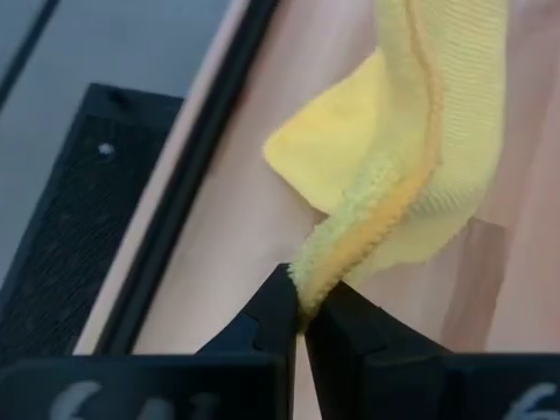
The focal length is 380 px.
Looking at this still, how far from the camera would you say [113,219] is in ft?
2.000

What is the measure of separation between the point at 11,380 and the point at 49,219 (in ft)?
2.300

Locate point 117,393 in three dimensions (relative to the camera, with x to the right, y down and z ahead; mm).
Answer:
(-15, 17, 35)

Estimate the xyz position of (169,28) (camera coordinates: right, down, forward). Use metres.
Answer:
(-0.426, -0.698, 1.434)

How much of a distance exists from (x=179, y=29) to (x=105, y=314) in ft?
4.615

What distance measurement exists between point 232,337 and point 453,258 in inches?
9.26

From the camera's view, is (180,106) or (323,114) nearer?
(323,114)

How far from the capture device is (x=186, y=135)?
0.304m

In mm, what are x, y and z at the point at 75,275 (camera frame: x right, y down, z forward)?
(-333, 107, 595)

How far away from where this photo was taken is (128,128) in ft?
2.129

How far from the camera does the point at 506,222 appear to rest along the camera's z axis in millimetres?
263

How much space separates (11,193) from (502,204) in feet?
5.197

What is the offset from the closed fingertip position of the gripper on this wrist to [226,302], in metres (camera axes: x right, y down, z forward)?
(-0.044, 0.048, 0.166)

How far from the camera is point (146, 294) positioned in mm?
276

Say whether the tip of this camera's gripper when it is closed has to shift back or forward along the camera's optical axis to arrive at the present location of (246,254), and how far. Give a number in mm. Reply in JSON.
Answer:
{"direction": "forward", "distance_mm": 174}

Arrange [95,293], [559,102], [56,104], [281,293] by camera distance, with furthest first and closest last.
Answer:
[56,104], [95,293], [559,102], [281,293]

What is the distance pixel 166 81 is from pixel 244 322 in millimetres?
1452

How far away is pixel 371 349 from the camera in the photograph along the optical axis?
6.0 centimetres

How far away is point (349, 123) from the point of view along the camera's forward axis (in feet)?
0.945

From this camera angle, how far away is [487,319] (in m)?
0.248

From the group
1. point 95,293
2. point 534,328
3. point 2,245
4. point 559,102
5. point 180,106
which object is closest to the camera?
point 534,328

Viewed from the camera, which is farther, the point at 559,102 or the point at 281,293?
the point at 559,102

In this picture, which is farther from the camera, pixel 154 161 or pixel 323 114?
pixel 154 161

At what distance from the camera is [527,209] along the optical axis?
26.3 centimetres

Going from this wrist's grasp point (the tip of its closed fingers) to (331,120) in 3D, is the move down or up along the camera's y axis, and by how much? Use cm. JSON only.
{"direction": "up", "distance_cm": 8.8}

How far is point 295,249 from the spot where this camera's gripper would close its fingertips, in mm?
167

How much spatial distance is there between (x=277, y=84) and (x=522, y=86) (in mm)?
185
